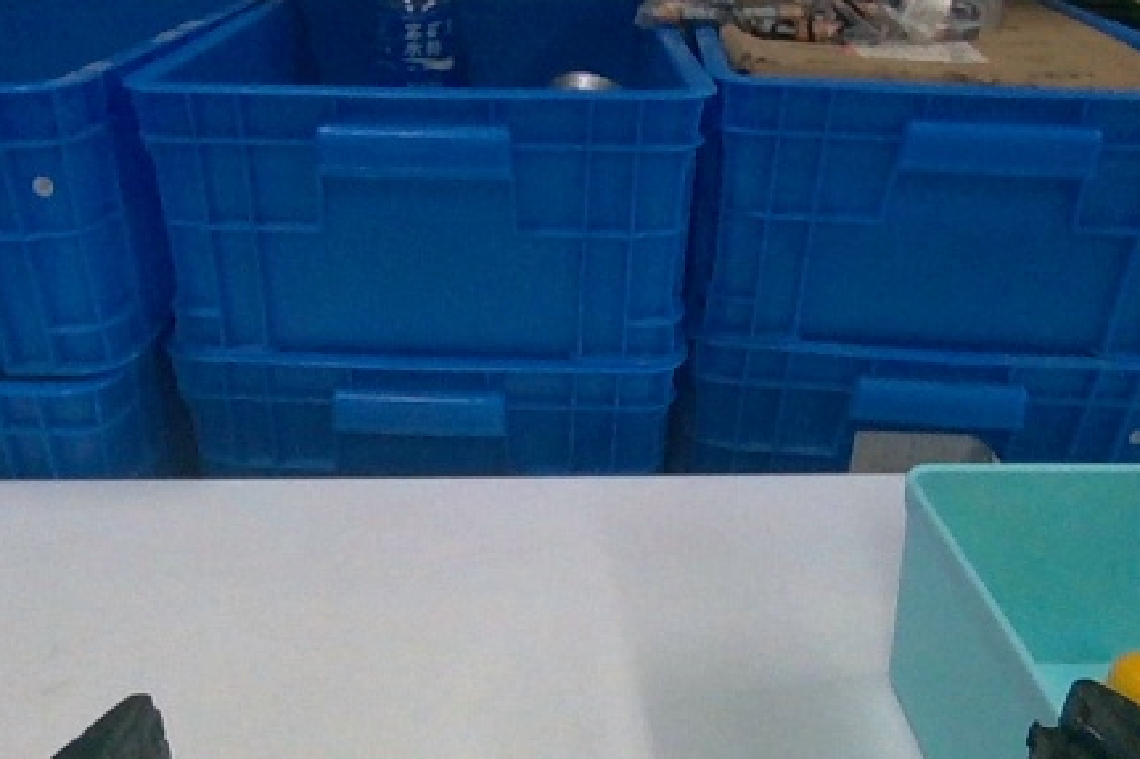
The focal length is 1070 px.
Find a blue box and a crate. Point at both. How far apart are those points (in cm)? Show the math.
Blue box: at (985, 218), depth ≈ 61.8 cm
Crate: at (498, 215), depth ≈ 59.3 cm
Gap in the image plane ≈ 28.2 cm
Depth gap = 61.8 - 59.3 = 2.5 cm
Total distance = √(gap in the image plane² + depth gap²) = √(28.2² + 2.5²) = 28.3 cm
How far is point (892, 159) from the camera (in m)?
0.604
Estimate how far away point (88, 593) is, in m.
0.525
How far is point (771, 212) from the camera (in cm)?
62.8
